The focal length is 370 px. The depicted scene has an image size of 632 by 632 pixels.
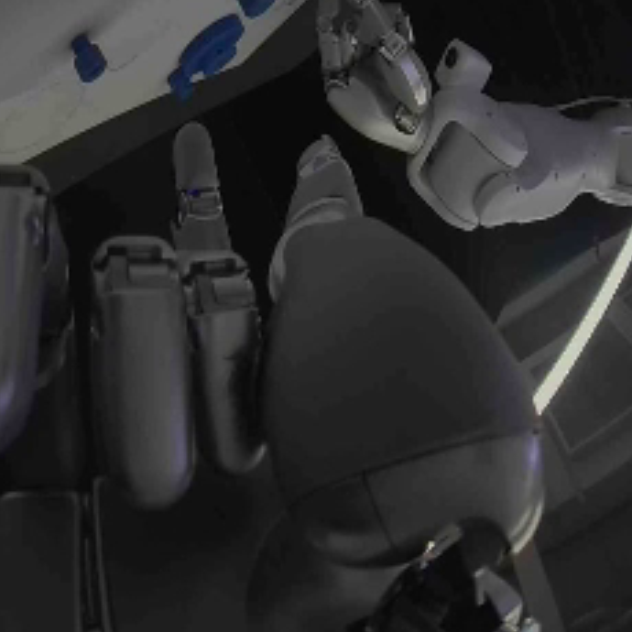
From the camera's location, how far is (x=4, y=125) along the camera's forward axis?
137 millimetres

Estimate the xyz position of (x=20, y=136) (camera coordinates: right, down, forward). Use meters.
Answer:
(-0.175, -0.077, 0.160)

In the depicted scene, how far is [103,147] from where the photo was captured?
0.318 meters

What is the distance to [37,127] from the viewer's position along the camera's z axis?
16.9 centimetres

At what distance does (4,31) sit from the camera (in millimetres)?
75

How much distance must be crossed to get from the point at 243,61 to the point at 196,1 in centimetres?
25.1

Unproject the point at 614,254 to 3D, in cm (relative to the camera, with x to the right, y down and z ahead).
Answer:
(164.0, -17.8, 165.7)

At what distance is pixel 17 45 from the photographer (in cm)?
8.6

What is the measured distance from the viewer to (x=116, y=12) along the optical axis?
115 mm

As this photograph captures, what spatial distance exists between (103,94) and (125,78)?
0.061 feet

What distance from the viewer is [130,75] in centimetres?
21.0

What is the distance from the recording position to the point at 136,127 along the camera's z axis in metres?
0.344

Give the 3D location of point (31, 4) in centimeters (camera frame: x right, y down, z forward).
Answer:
(-9.2, -7.5, 7.5)

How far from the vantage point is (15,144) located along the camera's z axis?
162 millimetres
